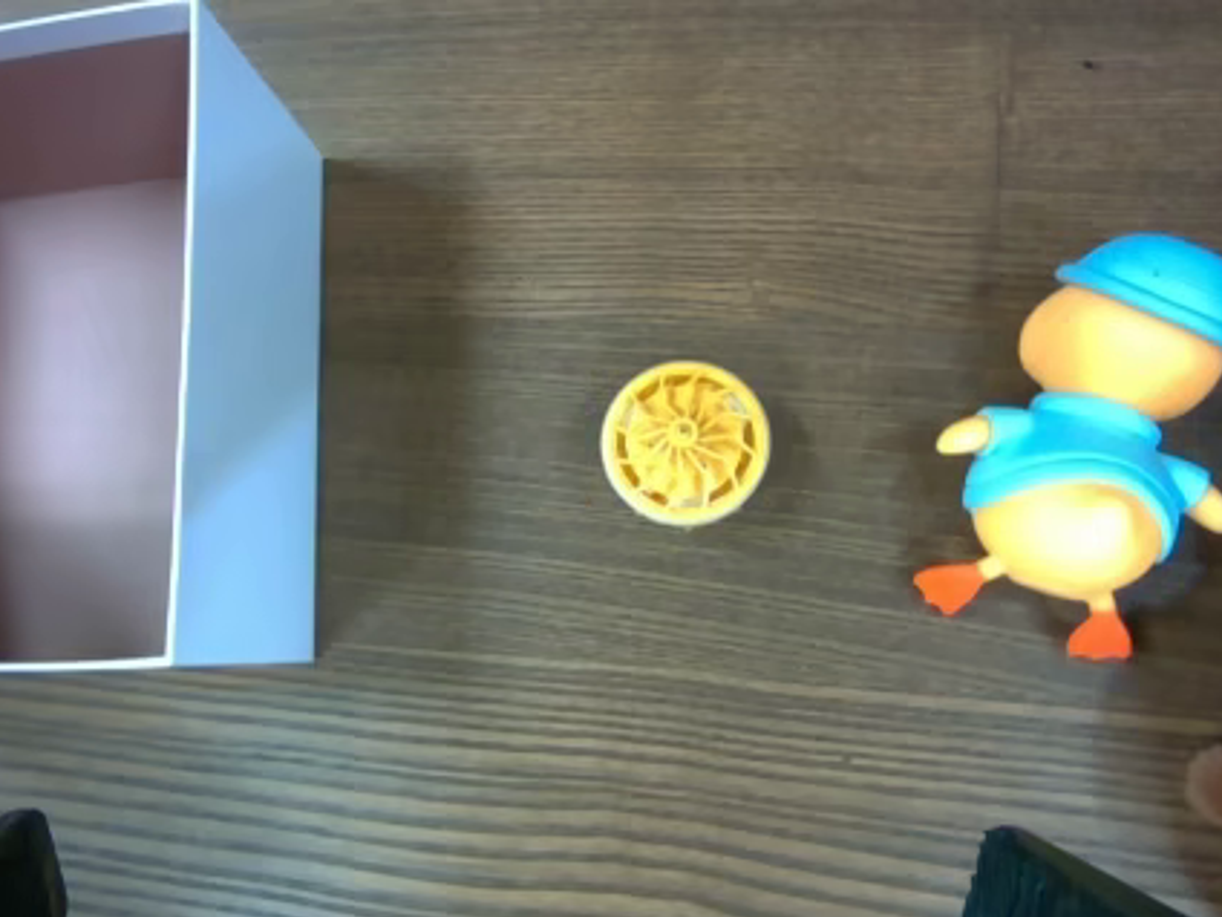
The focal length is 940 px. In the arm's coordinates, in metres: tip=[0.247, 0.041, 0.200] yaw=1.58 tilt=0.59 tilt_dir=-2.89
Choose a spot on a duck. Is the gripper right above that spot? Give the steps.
Duck: pixel (1087, 433)
Spot straight below the gripper: (638, 716)
Error right in the image ≈ 0.125 m
Error up in the image ≈ 0.079 m
Image right, in the arm's axes = (cos(yaw), sin(yaw)) = (cos(1.58), sin(1.58)) = (-0.009, 1.000)
Image up, in the arm's axes = (-sin(yaw), cos(yaw)) = (-1.000, -0.009)
Move = error right * image right + error up * image up = 0.125 * (-0.009, 1.000) + 0.079 * (-1.000, -0.009) = (-0.080, 0.124) m
New position = tip + move = (0.247, 0.041) + (-0.080, 0.124) = (0.167, 0.165) m
Distance to move = sqrt((-0.080)^2 + 0.124^2) = 0.148 m
Lined up (within 0.02 m)? 0.148 >= 0.02, so no
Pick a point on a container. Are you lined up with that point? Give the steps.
Container: pixel (255, 376)
Spot straight below the gripper: (638, 716)
Error right in the image ≈ -0.115 m
Error up in the image ≈ 0.104 m
Image right, in the arm's axes = (cos(yaw), sin(yaw)) = (cos(1.58), sin(1.58)) = (-0.009, 1.000)
Image up, in the arm's axes = (-sin(yaw), cos(yaw)) = (-1.000, -0.009)
Move = error right * image right + error up * image up = -0.115 * (-0.009, 1.000) + 0.104 * (-1.000, -0.009) = (-0.103, -0.116) m
New position = tip + move = (0.247, 0.041) + (-0.103, -0.116) = (0.144, -0.075) m
Distance to move = sqrt((-0.103)^2 + (-0.116)^2) = 0.155 m
Lined up (within 0.02 m)? 0.155 >= 0.02, so no
